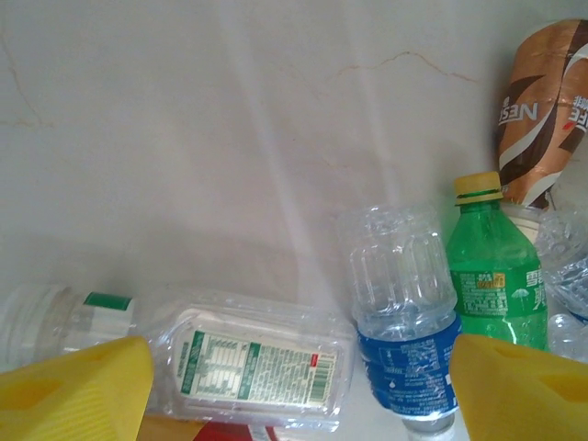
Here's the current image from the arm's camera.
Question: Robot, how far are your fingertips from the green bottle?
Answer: 18.4cm.

